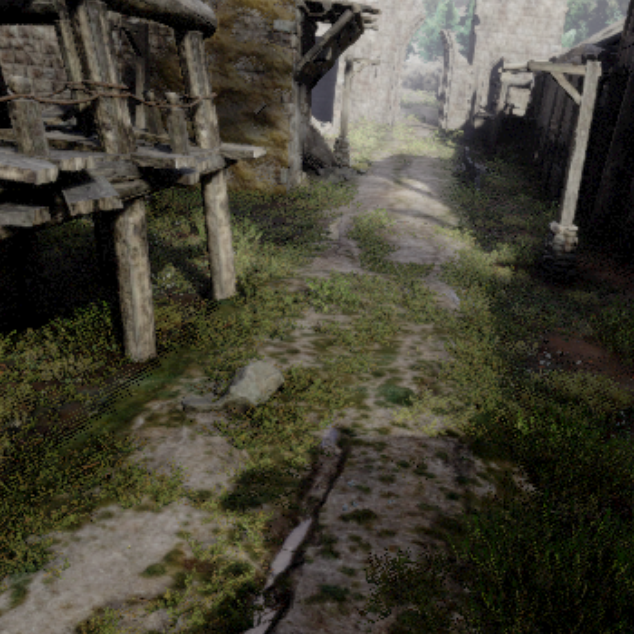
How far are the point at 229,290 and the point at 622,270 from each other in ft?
32.0

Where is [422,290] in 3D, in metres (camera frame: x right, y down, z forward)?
(2.06, -0.53, 10.91)

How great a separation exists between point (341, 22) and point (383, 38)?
78.2ft

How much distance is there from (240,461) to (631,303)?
9.43 meters

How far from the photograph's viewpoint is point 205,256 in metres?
14.0

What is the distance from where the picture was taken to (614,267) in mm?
13964

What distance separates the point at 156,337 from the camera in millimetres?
9337

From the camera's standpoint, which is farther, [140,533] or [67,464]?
[67,464]

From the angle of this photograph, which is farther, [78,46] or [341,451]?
[78,46]

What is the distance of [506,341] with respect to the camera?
9364 millimetres

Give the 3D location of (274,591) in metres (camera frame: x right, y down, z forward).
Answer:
(-0.27, 1.96, 4.46)

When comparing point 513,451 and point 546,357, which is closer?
point 513,451

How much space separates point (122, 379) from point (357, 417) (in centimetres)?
322

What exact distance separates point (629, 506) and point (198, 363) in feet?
17.4

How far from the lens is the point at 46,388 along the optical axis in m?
7.60

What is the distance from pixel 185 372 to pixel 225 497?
2.71m

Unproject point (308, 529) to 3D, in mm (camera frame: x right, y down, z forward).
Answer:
(-32, 1753, 5055)

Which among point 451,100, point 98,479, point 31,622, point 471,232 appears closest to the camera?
point 31,622

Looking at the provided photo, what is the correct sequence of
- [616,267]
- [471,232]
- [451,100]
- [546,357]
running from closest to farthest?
[546,357] → [616,267] → [471,232] → [451,100]

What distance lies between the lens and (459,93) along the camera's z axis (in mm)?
39632

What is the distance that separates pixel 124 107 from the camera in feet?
24.5

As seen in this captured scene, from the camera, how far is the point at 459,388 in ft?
24.6

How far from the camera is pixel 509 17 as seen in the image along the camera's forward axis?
37350 millimetres
